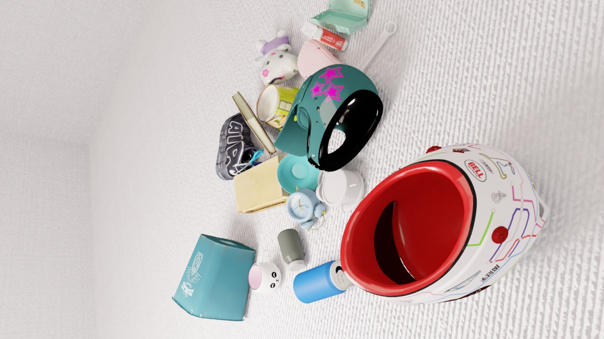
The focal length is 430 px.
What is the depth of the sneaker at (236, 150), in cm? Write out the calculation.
Opposite edges: (228, 118), (256, 165)
Real size across the line of sight ≈ 18.3 cm
Size in the image = √((256 - 228)² + (165 - 118)²) = 55 px
Distance from the camera = focal length × real size / size in the image = 430 × 18.3 / 55 = 143.1 cm
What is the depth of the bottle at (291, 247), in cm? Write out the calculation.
Opposite edges: (286, 229), (297, 271)
Real size across the line of sight ≈ 11.9 cm
Size in the image = √((297 - 286)² + (271 - 229)²) = 43 px
Distance from the camera = focal length × real size / size in the image = 430 × 11.9 / 43 = 119.0 cm
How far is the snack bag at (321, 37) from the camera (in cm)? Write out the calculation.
Opposite edges: (302, 26), (346, 47)
Real size across the line of sight ≈ 13.3 cm
Size in the image = √((346 - 302)² + (47 - 26)²) = 49 px
Distance from the camera = focal length × real size / size in the image = 430 × 13.3 / 49 = 116.7 cm
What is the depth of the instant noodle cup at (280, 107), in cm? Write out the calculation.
Opposite edges: (293, 86), (276, 128)
Real size across the line of sight ≈ 13.7 cm
Size in the image = √((293 - 276)² + (128 - 86)²) = 45 px
Distance from the camera = focal length × real size / size in the image = 430 × 13.7 / 45 = 130.9 cm
